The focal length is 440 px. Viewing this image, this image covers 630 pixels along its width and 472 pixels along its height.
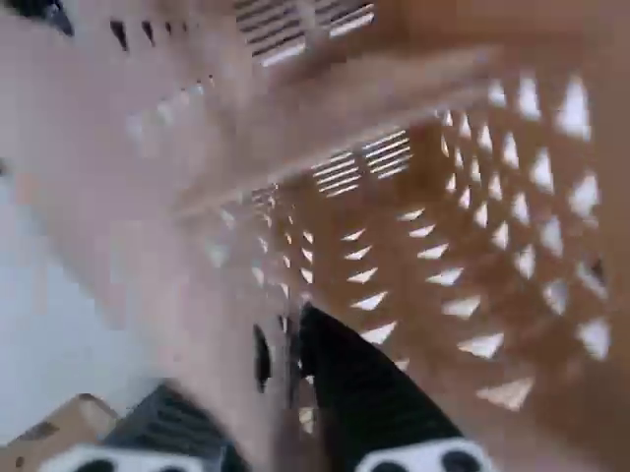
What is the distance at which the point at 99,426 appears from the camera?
0.265 m

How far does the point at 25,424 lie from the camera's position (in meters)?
0.310

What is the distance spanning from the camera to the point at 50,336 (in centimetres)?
33.0

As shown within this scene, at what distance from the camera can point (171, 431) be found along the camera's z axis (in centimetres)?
8.1

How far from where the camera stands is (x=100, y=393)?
31.3 centimetres

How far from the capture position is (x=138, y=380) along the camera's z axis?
314 mm

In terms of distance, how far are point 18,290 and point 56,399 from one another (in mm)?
92

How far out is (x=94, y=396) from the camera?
1.008ft

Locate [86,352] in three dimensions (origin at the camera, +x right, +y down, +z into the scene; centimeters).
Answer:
(-16.5, 8.4, 32.3)

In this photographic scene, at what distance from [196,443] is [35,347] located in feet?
1.027

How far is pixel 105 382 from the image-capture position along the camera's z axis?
315 millimetres

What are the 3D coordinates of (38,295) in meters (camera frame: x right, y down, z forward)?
(-0.211, 0.045, 0.342)

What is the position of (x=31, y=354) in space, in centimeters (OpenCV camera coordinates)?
(-20.7, 8.6, 32.7)

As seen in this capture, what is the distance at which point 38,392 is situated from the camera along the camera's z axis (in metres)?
0.317
